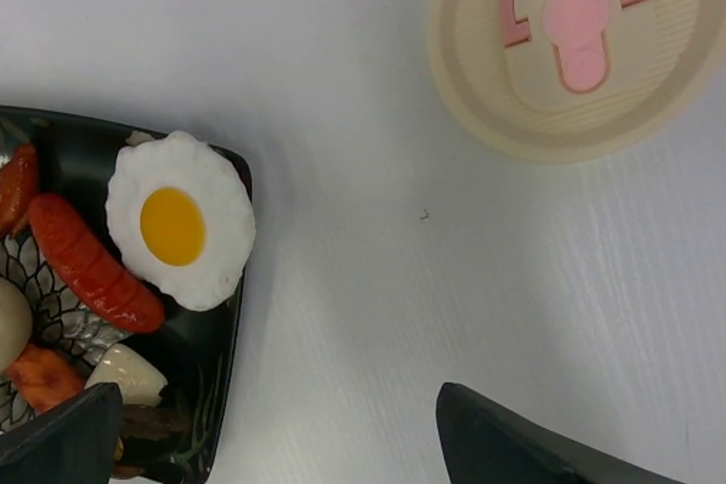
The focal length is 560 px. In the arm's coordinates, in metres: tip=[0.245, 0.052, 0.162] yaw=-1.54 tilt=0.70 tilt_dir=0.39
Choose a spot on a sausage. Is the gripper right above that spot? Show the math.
Sausage: pixel (90, 267)
Where the gripper would land: (363, 297)
Error right in the image: about -0.137 m
Error up in the image: about 0.017 m
Image right, in the arm's axes = (cos(yaw), sin(yaw)) = (cos(-1.54), sin(-1.54)) = (0.031, -1.000)
Image up, in the arm's axes = (-sin(yaw), cos(yaw)) = (1.000, 0.031)
Move = error right * image right + error up * image up = -0.137 * (0.031, -1.000) + 0.017 * (1.000, 0.031) = (0.013, 0.138) m
New position = tip + move = (0.245, 0.052) + (0.013, 0.138) = (0.258, 0.190) m
Length of the move = sqrt(0.013^2 + 0.138^2) = 0.139 m
Lined up (within 0.02 m)? 0.139 >= 0.02, so no
